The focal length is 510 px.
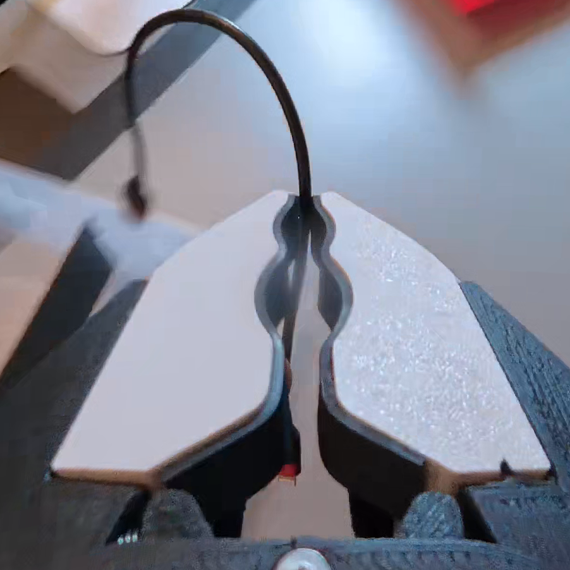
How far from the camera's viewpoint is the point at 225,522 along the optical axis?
0.35 m

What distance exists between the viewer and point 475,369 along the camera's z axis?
78mm

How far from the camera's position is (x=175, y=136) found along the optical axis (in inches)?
17.46

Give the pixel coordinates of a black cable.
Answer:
(239, 35)

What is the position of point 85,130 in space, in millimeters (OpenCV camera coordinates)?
(-176, -140, 447)

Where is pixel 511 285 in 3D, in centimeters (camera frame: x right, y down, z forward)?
(18.0, -0.2, 39.7)

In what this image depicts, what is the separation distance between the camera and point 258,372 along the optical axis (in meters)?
0.08

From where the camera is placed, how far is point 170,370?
0.262ft

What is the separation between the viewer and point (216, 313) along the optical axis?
8.9 cm

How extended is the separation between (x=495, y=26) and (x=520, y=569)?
0.53 m

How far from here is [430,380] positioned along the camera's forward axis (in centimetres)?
7.7

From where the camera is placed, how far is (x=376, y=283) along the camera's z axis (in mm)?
95
